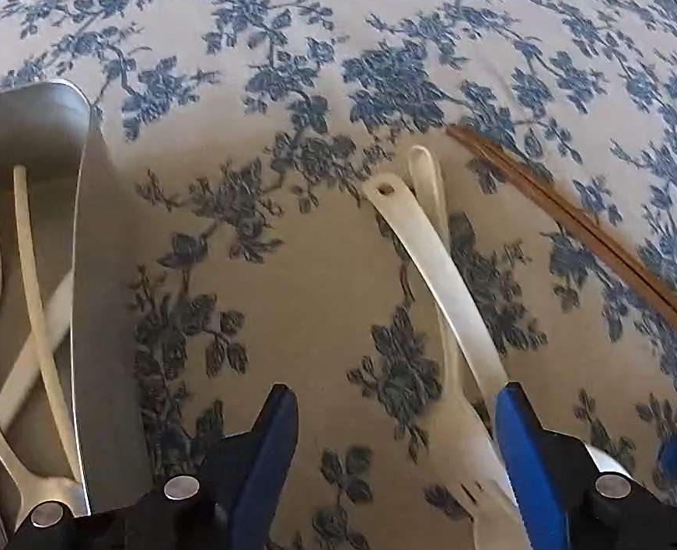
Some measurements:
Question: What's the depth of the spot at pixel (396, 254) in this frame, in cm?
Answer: 17.7 centimeters.

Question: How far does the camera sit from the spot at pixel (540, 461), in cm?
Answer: 8.5 centimeters.

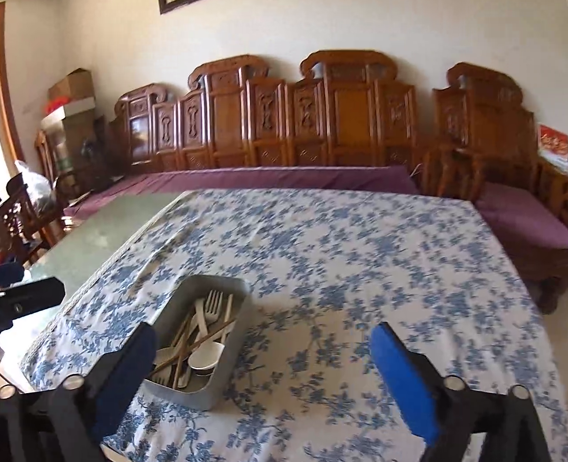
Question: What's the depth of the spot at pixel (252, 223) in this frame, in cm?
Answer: 68.8 centimeters.

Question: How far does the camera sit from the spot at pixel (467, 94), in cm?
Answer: 108.0 centimeters.

